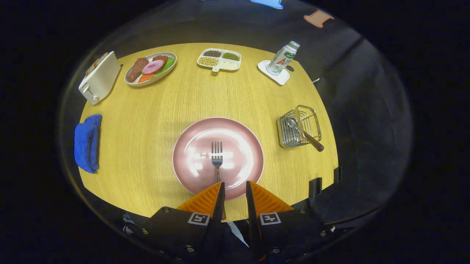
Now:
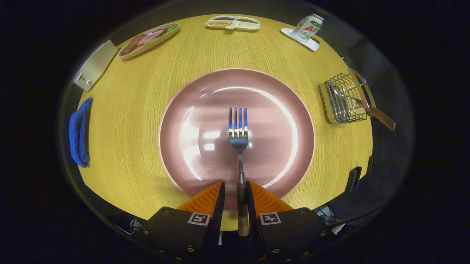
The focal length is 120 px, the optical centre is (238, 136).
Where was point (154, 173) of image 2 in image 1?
[164, 180]
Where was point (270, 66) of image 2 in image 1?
[240, 109]
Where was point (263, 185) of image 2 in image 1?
[232, 188]
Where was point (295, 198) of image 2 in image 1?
hidden
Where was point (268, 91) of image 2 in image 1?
[235, 131]
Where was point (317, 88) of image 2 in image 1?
[275, 122]
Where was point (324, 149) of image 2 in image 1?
[277, 166]
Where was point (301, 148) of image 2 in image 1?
[255, 165]
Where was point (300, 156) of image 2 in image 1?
[255, 170]
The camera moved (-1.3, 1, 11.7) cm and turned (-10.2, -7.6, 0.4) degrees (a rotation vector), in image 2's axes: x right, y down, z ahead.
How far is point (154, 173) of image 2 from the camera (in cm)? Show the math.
In image 1: (164, 180)
Lens distortion: too large to triangulate
Depth ≈ 13.5 cm
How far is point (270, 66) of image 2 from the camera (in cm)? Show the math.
In image 1: (240, 109)
Lens distortion: too large to triangulate
Depth ≈ 18.5 cm
